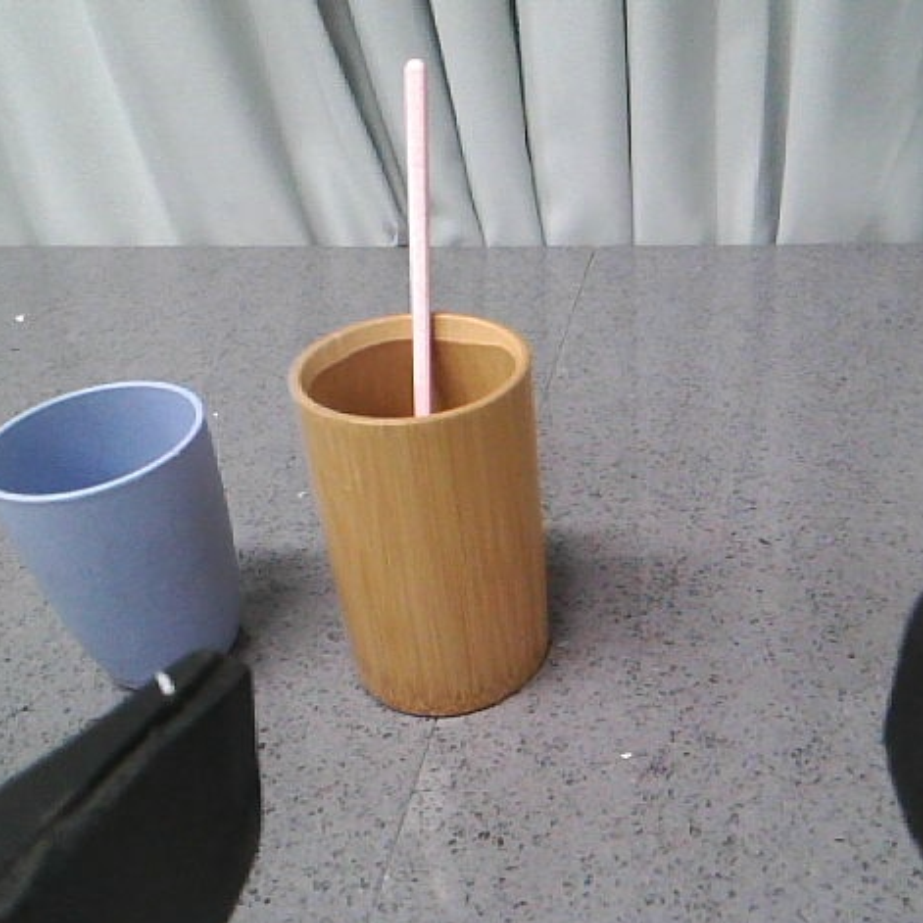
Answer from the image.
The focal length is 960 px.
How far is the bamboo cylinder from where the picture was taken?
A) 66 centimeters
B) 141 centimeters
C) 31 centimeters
C

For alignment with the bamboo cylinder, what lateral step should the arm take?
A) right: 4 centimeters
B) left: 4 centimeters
B

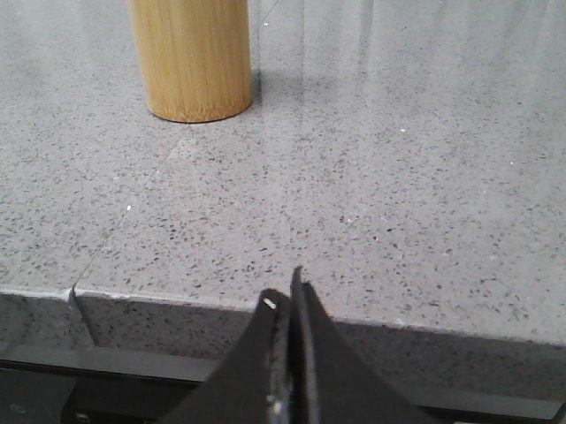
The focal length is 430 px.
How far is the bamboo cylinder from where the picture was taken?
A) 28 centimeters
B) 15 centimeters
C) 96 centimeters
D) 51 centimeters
A

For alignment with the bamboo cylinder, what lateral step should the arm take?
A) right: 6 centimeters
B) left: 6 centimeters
B

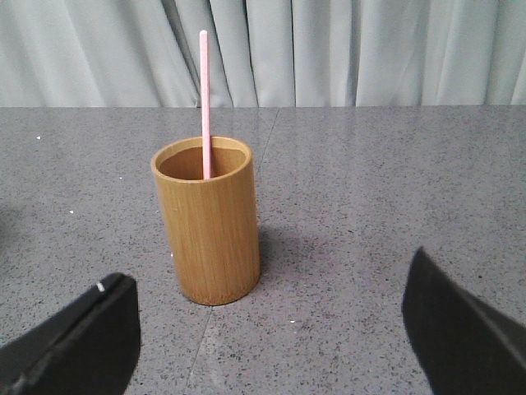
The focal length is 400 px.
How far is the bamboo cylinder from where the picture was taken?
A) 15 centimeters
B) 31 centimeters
B

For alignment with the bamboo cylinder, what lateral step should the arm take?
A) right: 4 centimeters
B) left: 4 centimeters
B

